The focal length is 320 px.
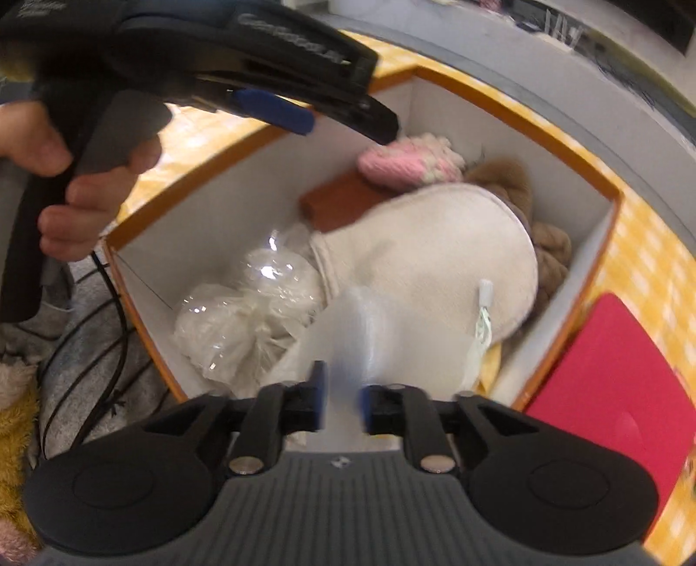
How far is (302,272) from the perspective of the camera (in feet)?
0.710

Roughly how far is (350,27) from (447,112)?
6.949 feet

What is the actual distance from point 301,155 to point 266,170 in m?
0.032

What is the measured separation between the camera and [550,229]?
0.221 meters

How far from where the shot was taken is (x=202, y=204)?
199mm

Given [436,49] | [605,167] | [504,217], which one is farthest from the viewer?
[436,49]

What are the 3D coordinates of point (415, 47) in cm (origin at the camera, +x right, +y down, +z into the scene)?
(40.8, -140.4, 143.4)

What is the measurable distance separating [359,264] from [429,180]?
96 mm

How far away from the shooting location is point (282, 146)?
214 mm

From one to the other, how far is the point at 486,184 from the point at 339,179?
12.9 cm

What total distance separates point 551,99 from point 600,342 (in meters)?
1.700

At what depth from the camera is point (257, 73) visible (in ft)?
0.277

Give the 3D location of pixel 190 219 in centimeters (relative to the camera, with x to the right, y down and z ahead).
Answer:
(-10.3, -5.0, 19.8)

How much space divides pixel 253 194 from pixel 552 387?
0.222 m

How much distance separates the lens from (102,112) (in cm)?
7.9

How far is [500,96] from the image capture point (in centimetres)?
42.3

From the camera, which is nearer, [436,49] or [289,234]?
[289,234]

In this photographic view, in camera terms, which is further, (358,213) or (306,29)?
(358,213)

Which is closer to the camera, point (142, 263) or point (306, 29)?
point (306, 29)

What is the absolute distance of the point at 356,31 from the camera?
62.33 inches

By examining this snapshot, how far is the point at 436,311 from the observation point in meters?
0.192

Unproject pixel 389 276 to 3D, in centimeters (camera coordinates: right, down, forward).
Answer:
(2.8, -1.1, 20.2)

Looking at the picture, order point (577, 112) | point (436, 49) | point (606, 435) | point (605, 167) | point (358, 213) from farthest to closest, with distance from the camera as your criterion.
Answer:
1. point (436, 49)
2. point (577, 112)
3. point (605, 167)
4. point (358, 213)
5. point (606, 435)
